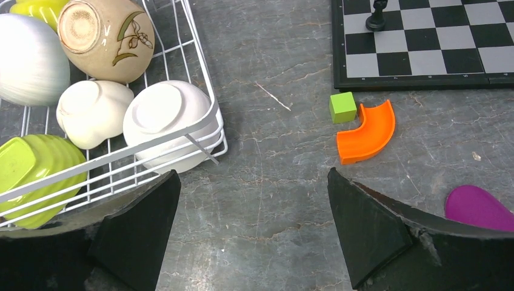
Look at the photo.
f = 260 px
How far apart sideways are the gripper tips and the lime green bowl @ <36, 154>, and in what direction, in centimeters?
23.3 cm to the left.
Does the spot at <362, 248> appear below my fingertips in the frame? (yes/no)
Yes.
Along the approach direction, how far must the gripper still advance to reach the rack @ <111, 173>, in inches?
Roughly 2.2 in.
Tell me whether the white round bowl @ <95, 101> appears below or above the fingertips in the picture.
Above.
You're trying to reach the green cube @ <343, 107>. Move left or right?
Right.
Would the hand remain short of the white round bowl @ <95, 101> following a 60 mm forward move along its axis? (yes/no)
Yes.
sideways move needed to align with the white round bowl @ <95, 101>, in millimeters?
187 mm to the left.
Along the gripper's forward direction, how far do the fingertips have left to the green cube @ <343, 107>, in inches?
Roughly 5.3 in.
